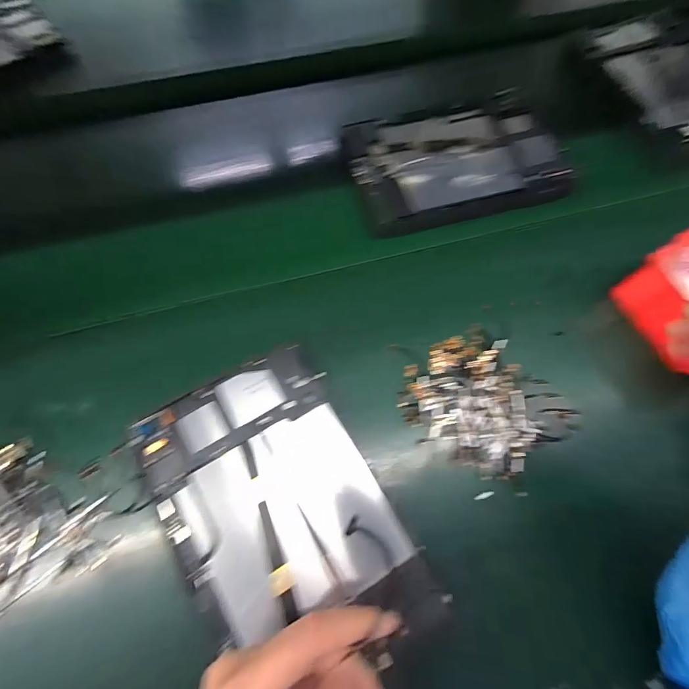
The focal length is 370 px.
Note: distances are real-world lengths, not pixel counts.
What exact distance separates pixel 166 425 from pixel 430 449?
22.3 cm

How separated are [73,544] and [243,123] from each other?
109.6cm

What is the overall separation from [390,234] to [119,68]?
2.645ft

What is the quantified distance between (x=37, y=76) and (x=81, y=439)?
722mm

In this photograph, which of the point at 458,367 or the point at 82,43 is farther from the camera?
the point at 82,43

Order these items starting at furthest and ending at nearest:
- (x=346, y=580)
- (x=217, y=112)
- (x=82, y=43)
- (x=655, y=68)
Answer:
1. (x=217, y=112)
2. (x=82, y=43)
3. (x=655, y=68)
4. (x=346, y=580)

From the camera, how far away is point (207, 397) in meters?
0.319

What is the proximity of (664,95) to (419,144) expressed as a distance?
0.315 m

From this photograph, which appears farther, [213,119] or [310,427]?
[213,119]

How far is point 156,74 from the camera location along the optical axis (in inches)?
33.57

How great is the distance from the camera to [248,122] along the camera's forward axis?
1.064 metres

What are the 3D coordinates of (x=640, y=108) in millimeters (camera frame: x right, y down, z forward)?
(360, -287, 454)

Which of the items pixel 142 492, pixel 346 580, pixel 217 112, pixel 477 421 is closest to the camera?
pixel 346 580

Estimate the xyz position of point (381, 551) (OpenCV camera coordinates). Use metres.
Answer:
(0.027, 0.153, 0.276)

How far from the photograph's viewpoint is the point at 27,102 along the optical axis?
0.679 meters

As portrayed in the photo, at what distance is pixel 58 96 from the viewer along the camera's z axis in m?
0.722

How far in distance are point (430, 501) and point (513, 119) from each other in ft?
1.514

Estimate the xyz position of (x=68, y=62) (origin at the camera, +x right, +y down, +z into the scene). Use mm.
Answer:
(-528, -538, 713)

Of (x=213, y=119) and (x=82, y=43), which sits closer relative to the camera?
(x=82, y=43)

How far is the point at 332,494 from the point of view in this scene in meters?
0.291

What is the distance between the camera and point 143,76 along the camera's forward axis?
0.836 meters

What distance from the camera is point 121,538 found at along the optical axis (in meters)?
0.299

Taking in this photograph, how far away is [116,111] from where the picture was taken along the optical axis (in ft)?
2.724
